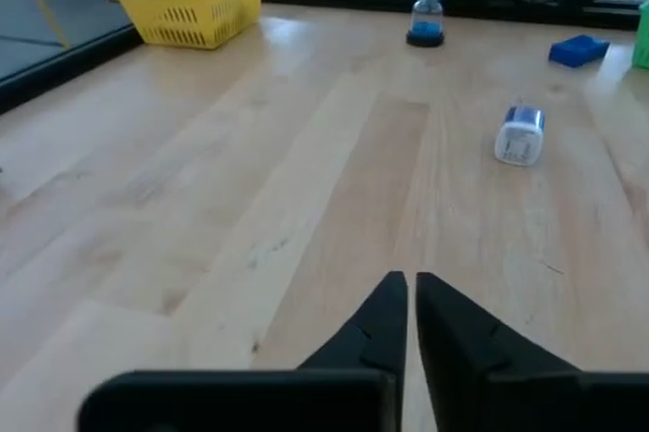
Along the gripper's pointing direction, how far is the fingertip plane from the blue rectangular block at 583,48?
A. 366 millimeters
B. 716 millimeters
A.
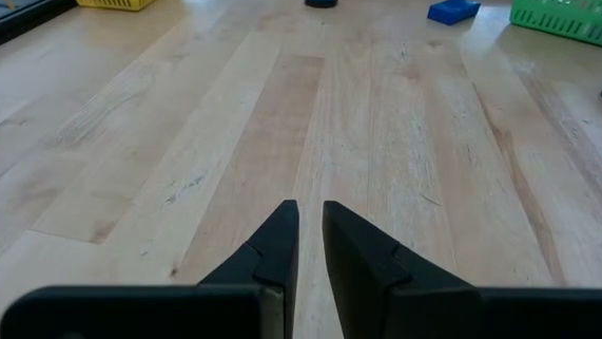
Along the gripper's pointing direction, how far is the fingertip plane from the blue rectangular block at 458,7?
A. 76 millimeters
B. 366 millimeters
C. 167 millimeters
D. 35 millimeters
B.
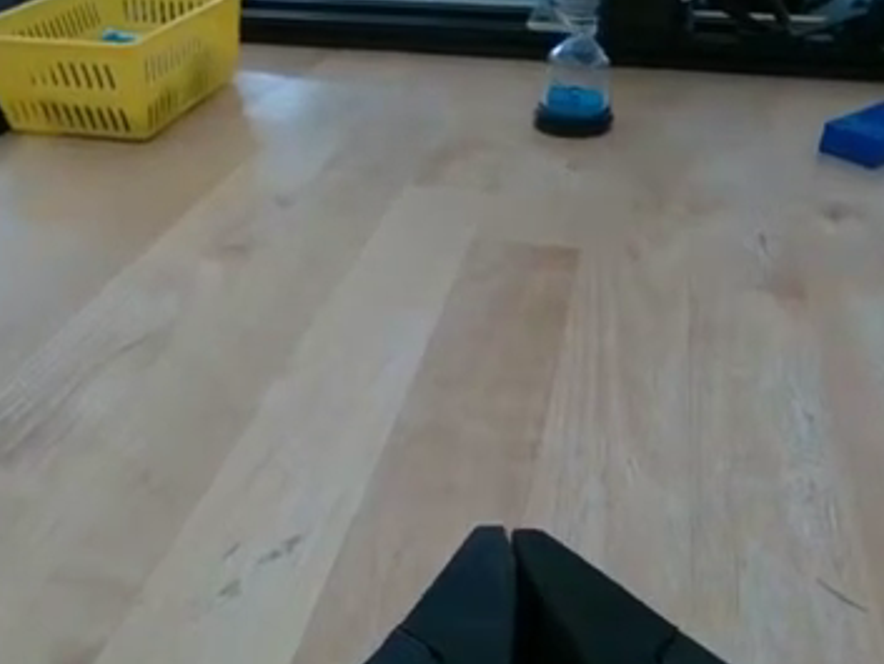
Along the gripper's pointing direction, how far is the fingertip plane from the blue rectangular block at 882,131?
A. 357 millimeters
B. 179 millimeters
A.
